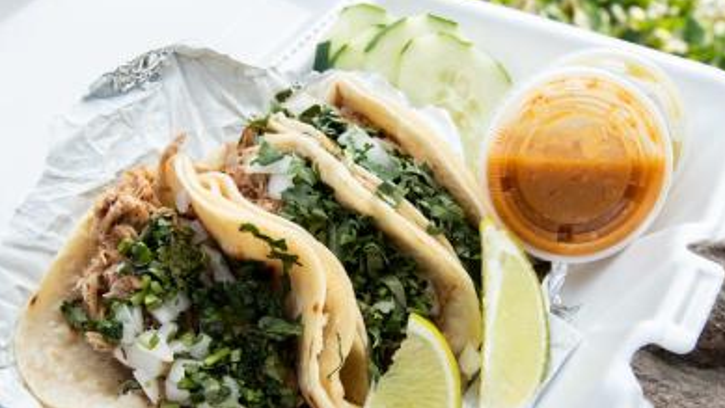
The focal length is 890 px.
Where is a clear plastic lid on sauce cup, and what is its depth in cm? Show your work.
Pixel: (578, 163)
Edges: (528, 250), (625, 79)
Size in pixels = sqrt((625 - 528)**2 + (250 - 79)**2) = 197 px
True size ~ 6.4 cm
Distance from the camera = focal length * true size / size in pixels = 890 * 6.4 / 197 = 28.9 cm
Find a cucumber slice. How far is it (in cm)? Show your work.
Pixel: (453, 82)
Edges: (410, 40), (491, 120)
Size in pixels = sqrt((491 - 410)**2 + (120 - 40)**2) = 114 px
True size ~ 4.3 cm
Distance from the camera = focal length * true size / size in pixels = 890 * 4.3 / 114 = 33.6 cm
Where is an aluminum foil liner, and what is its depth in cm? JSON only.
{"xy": [40, 237], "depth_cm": 27.4}
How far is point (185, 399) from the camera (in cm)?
24.7
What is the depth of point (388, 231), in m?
0.28
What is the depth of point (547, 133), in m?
0.29
